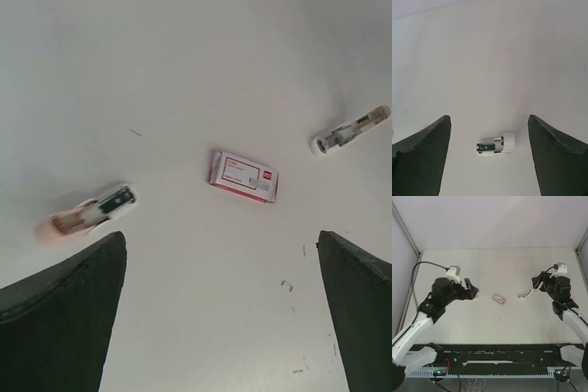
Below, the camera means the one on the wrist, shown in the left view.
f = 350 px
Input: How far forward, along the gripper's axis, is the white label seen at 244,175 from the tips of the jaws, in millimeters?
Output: The white label seen at 244,175: 185 mm.
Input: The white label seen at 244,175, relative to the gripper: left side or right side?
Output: My answer: right.
